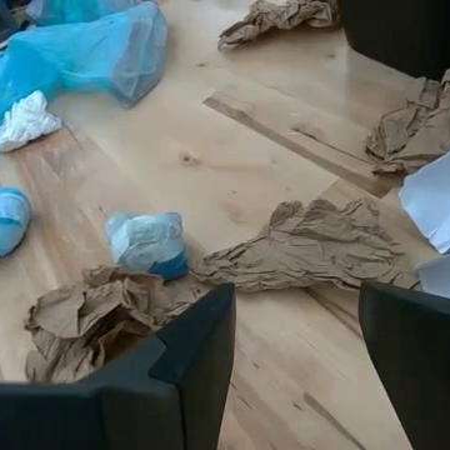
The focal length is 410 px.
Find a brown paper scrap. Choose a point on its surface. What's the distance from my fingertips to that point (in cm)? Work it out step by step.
Where the fingertips would meet: pixel (299, 296), depth ~ 10.9 cm
Brown paper scrap: pixel (323, 244), depth ~ 21.1 cm
Forward = object depth - fingertip depth = 21.1 - 10.9 = 10.2 cm
Right of the fingertips ~ 2.2 cm
Down from the fingertips ~ -1.0 cm
Distance = sqrt(forward**2 + right**2 + down**2) = sqrt(10.2**2 + 2.2**2 + (-1.0)**2) = 10.5 cm
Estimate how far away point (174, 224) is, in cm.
22.7
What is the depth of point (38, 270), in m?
0.277
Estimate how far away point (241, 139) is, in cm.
30.7
